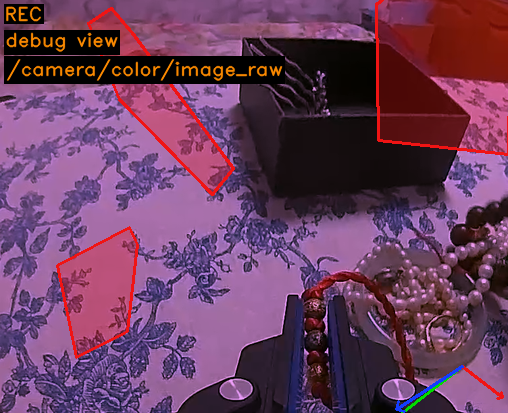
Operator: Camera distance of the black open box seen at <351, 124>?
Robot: approx. 0.224 m
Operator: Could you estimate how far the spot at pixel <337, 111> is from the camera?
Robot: approx. 0.340 m
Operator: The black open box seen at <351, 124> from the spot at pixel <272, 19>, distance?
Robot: approx. 2.070 m
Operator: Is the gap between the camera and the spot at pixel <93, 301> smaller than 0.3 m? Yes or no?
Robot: yes
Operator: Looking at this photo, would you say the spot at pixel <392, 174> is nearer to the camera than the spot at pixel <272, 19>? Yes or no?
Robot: yes
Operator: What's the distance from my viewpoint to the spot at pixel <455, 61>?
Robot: approx. 1.682 m
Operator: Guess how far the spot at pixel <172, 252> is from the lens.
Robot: approx. 0.216 m
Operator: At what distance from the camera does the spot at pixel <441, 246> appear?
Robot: approx. 0.227 m
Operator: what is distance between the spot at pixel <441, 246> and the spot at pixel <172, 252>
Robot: approx. 0.153 m
